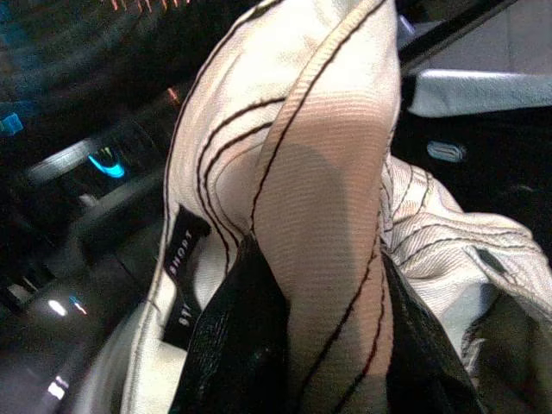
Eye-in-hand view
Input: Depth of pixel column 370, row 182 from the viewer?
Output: 6.0 cm
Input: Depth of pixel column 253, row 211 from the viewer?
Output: 6.9 cm
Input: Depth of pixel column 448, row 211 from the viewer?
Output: 12.2 cm
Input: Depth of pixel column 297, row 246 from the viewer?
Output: 6.1 cm
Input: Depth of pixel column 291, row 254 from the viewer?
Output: 6.2 cm
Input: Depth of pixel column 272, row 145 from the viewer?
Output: 6.3 cm
